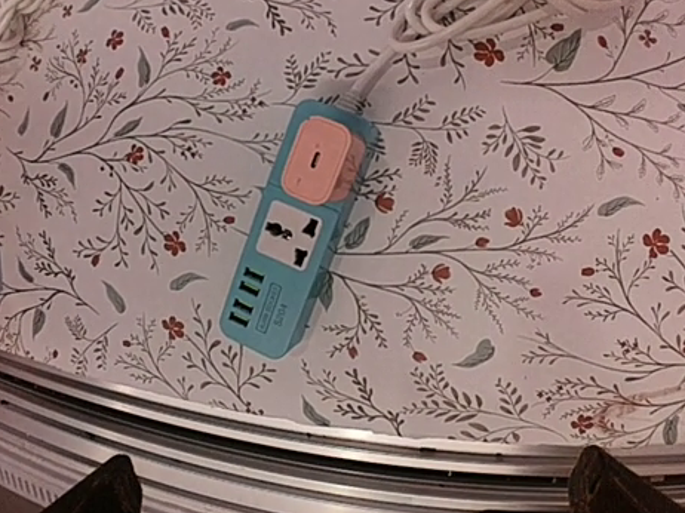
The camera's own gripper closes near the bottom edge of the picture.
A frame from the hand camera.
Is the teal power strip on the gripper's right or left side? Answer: Left
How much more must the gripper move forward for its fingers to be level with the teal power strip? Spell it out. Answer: Two hundred seven millimetres
